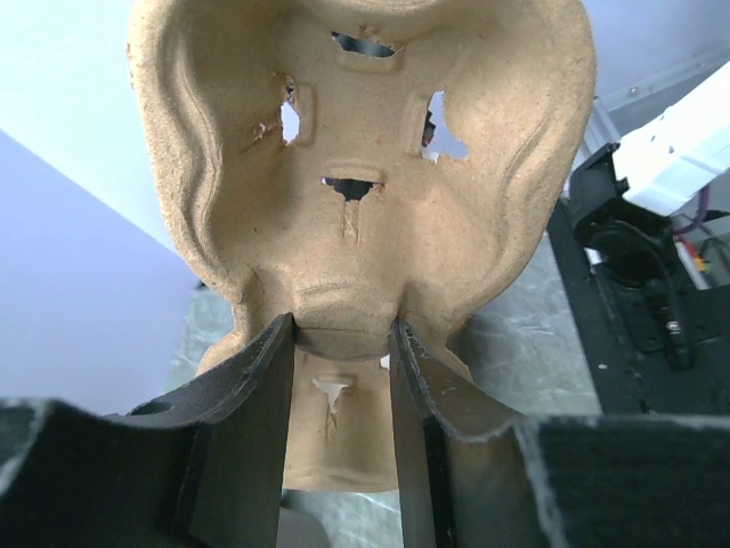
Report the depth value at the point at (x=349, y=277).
5.5 in
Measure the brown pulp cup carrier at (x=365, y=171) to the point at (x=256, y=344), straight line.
2.7 in
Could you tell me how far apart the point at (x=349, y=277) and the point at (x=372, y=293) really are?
0.3 in
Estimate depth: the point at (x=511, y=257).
5.0 in
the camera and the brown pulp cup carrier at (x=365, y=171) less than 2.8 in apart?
no
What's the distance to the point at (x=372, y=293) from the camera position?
5.5 in
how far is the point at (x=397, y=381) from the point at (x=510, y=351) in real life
16.6 in
